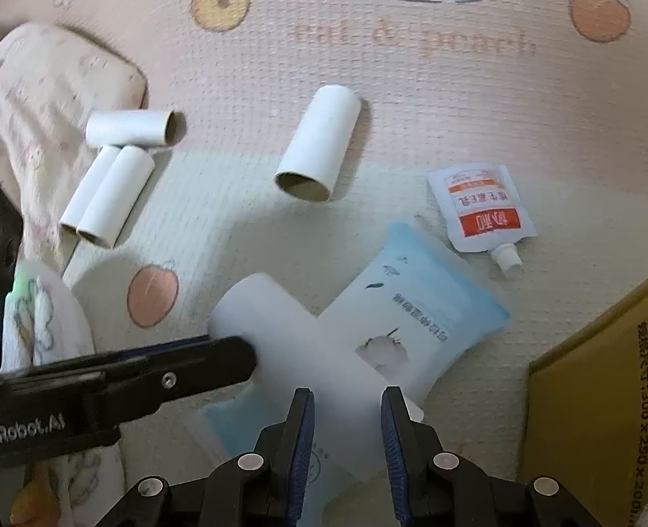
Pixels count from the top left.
Q1. What is the distance between the camera and the point at <154, 461> in mm?
A1. About 179 mm

Q2. What is the distance between the camera and the light-blue wipes pack at <422, 317> in mm?
A2. About 167 mm

Q3. What is the distance between the camera and the loose tube at <320, 144> in mm?
A3. About 237 mm

Q4. What is the distance between the camera and the Hello Kitty mat at <400, 49> in mm?
A4. About 247 mm

